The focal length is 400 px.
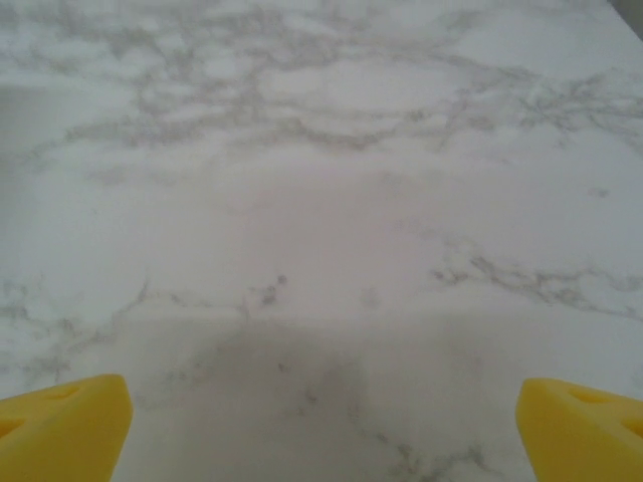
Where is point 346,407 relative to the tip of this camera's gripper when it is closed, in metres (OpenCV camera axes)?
(0.008, 0.020, 0.043)

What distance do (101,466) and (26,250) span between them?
115 mm

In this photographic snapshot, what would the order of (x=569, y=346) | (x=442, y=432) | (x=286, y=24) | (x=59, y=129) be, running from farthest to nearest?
1. (x=286, y=24)
2. (x=59, y=129)
3. (x=569, y=346)
4. (x=442, y=432)

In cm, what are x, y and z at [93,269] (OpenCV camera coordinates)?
(-9.1, 1.0, 15.8)

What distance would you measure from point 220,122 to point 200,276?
94mm

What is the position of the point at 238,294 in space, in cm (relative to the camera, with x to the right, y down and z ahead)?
(-3.3, 2.0, 15.7)

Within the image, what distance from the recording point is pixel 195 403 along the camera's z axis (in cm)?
13.3

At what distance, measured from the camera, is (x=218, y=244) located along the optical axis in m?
0.17

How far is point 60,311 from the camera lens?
14.7cm

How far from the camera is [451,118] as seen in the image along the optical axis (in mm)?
229

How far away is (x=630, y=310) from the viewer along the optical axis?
0.550 feet

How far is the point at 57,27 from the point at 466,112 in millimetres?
260

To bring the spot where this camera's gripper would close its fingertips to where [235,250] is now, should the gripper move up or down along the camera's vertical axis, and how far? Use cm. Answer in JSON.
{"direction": "up", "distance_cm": 3.3}

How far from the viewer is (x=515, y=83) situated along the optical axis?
255mm

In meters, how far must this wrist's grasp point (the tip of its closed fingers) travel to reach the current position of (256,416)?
0.05

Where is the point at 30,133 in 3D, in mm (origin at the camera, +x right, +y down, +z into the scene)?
(-146, -56, 196)

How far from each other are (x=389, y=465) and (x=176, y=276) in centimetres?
10.5

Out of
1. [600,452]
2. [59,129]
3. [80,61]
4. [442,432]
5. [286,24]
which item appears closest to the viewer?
[600,452]

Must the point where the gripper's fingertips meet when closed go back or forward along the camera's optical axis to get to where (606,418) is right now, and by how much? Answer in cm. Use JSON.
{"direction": "back", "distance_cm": 2.4}

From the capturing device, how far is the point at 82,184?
0.594ft

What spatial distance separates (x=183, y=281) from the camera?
0.16 metres

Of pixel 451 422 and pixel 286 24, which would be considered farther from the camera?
pixel 286 24

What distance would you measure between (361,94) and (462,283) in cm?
13.0

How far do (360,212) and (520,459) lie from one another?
0.370 ft

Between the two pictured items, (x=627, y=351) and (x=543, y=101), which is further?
(x=543, y=101)

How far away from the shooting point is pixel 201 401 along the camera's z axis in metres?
0.13

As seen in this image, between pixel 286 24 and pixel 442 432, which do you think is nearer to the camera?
pixel 442 432
